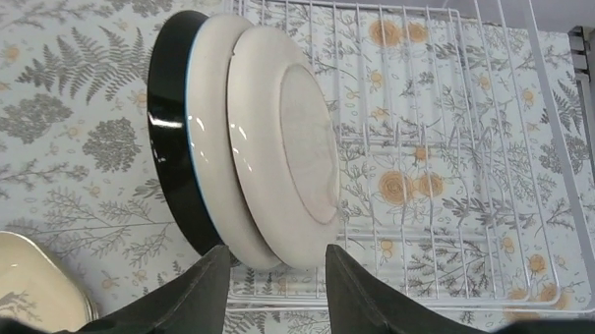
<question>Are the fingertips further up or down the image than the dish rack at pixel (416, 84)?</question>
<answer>In the image, the fingertips appear further down.</answer>
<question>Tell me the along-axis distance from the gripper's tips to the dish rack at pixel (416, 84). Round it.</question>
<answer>Roughly 33 centimetres.</answer>
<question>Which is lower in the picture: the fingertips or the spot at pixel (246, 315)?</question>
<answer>The spot at pixel (246, 315) is lower in the picture.</answer>
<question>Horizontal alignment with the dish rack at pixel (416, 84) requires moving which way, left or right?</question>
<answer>The answer is right.</answer>
